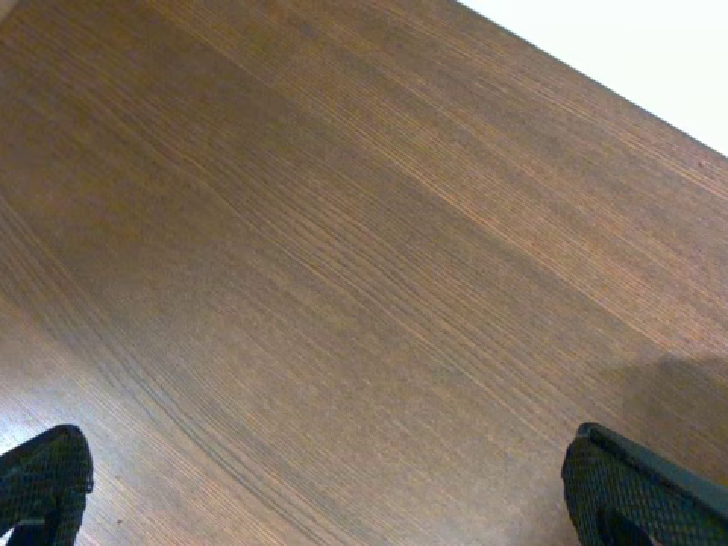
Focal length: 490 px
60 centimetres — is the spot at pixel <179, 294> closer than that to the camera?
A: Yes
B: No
A

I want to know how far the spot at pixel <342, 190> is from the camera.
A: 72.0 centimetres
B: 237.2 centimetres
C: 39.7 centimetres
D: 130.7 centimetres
C

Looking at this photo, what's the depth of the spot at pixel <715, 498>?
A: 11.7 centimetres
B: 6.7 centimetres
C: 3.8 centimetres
B

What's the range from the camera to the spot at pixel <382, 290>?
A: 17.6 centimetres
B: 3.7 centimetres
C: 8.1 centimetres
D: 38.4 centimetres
D

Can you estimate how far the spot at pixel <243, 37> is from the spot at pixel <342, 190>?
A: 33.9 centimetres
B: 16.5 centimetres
B

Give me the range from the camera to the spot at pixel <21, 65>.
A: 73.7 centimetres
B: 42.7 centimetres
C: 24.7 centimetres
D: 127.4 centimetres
B

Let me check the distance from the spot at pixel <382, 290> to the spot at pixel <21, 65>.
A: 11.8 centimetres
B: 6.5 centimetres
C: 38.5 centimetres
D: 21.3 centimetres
C

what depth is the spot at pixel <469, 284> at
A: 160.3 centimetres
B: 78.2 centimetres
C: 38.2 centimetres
C

